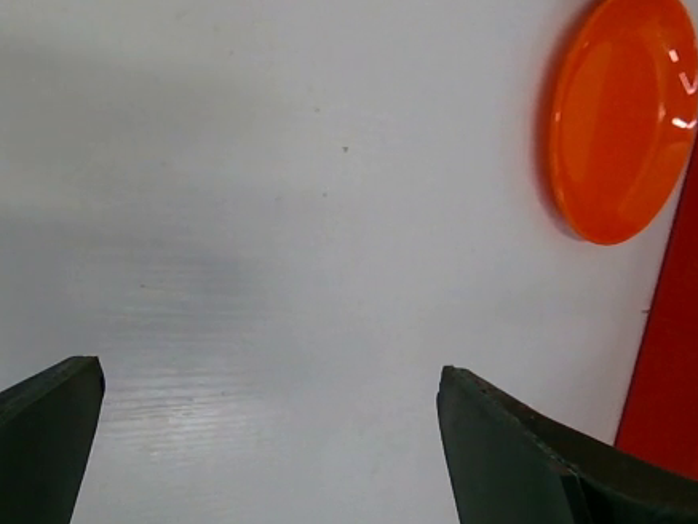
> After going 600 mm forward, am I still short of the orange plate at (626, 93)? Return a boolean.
False
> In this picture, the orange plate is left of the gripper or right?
right
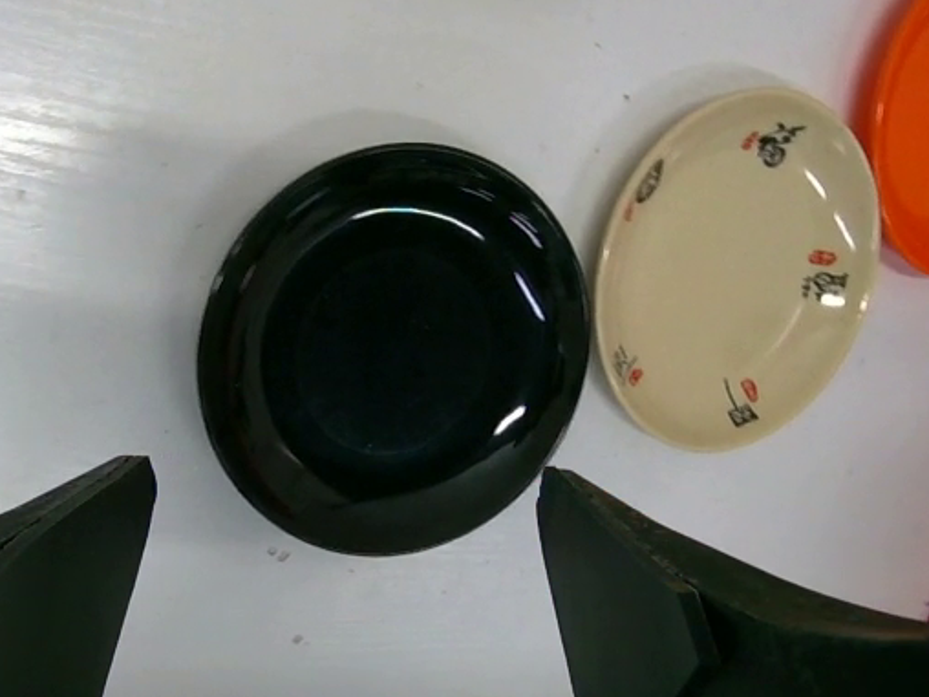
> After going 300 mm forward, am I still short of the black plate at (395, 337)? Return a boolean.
False
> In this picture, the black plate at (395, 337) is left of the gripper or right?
right
